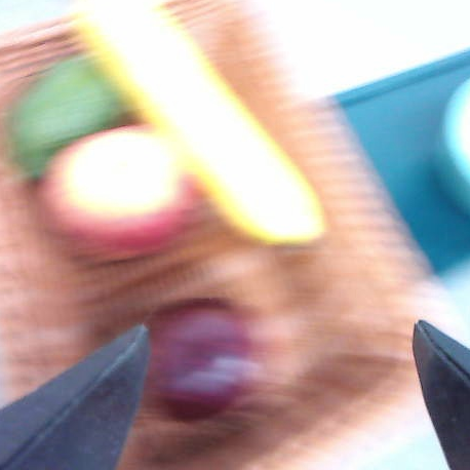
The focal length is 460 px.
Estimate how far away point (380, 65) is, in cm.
38.2
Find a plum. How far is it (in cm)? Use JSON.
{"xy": [204, 360], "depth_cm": 21.7}
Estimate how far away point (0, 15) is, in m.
0.362
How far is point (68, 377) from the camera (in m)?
0.094
